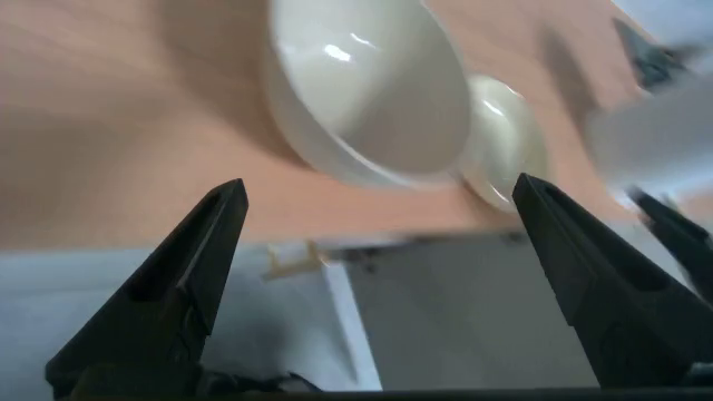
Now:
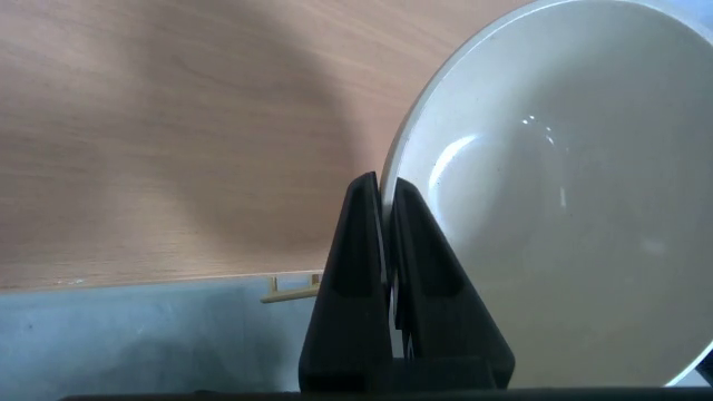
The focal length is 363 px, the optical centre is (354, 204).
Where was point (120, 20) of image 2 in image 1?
[125, 15]
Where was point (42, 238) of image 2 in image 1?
[72, 210]
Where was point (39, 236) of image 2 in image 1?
[69, 209]
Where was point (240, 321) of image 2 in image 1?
[241, 308]
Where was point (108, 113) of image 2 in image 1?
[120, 100]
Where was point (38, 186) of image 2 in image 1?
[65, 165]
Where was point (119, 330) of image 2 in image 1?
hidden
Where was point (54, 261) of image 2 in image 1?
[83, 230]
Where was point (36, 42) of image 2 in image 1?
[53, 38]
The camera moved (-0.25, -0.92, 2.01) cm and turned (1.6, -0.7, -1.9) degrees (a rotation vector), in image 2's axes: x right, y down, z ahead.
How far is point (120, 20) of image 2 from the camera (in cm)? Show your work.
Match in image 1: (125, 15)
Lens distortion: small
Without the rotation = (125, 15) rotated by (-1.6, 0.7, 1.9) degrees = (140, 22)
Disparity in x = 140 - 120 = 20 px
Pixels from centre = 140 - 354 = -214 px
Depth = (focal length * move right - pixels from centre * move ahead) / disparity = (363 * (-0.25) - (-214) * 2.01) / 20 = (-90.75 - (-430.14)) / 20 = 339.39 / 20 = 17.0 cm
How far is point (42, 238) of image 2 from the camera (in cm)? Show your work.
Match in image 1: (72, 210)
Lens distortion: small
Without the rotation = (72, 210) rotated by (-1.6, 0.7, 1.9) degrees = (79, 211)
Disparity in x = 79 - 42 = 37 px
Pixels from centre = 79 - 354 = -275 px
Depth = (focal length * move right - pixels from centre * move ahead) / disparity = (363 * (-0.25) - (-275) * 2.01) / 37 = (-90.75 - (-552.75)) / 37 = 462 / 37 = 12.5 cm
